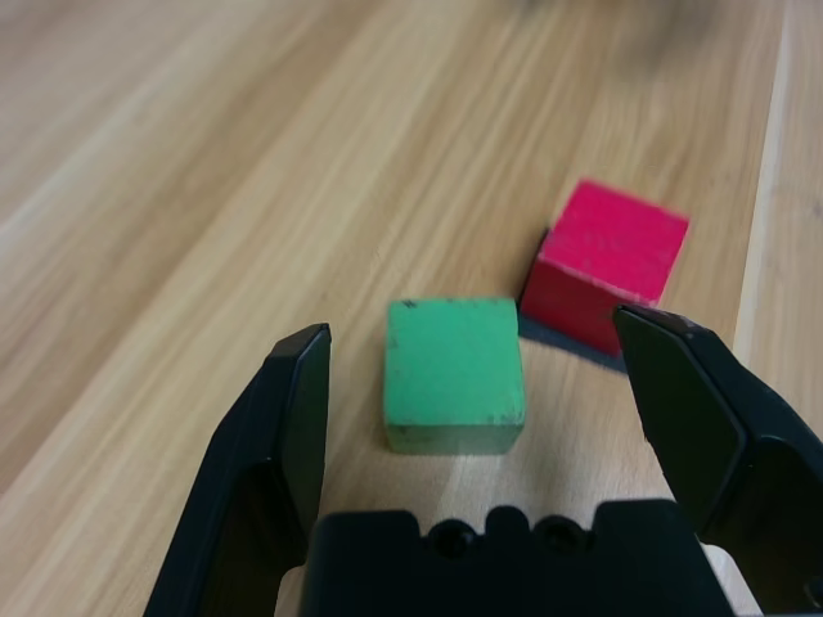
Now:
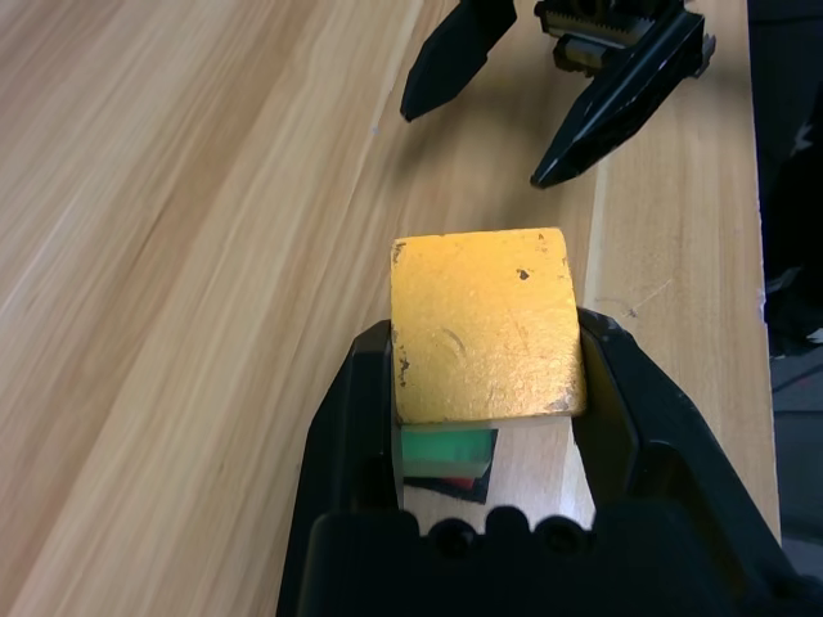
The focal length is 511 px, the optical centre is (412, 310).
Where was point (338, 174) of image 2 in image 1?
[479, 39]
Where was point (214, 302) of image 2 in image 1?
[332, 140]
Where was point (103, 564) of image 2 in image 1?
[180, 373]
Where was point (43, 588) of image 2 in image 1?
[114, 384]
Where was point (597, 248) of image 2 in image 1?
[775, 139]
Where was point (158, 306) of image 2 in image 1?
[272, 136]
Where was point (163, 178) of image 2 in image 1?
[292, 24]
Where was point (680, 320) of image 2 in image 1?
out of view
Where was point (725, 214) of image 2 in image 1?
out of view
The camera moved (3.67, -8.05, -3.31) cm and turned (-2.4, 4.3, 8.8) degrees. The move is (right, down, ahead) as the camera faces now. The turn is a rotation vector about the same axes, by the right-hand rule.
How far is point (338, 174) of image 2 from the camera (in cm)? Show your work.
Same point in image 1: (479, 39)
Lens distortion: small
With the camera's turn undone = (479, 39) rotated by (2.4, -4.3, -8.8) degrees = (397, 8)
Shift in y = 8 - 174 = -166 px
Pixels from centre = 8 - 310 = -302 px
Depth = (focal length · move down - pixels from centre · move ahead) / shift = (511 · (-8.05) - (-302) · (-3.31)) / (-166) = (-4113.55 - 999.62) / (-166) = -5113.17 / (-166) = 30.8 cm
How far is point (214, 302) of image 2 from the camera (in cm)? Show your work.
Same point in image 1: (332, 140)
Lens distortion: small
With the camera's turn undone = (332, 140) rotated by (2.4, -4.3, -8.8) degrees = (263, 131)
Shift in y = 131 - 302 = -171 px
Pixels from centre = 131 - 310 = -179 px
Depth = (focal length · move down - pixels from centre · move ahead) / shift = (511 · (-8.05) - (-179) · (-3.31)) / (-171) = (-4113.55 - 592.49) / (-171) = -4706.04 / (-171) = 27.5 cm
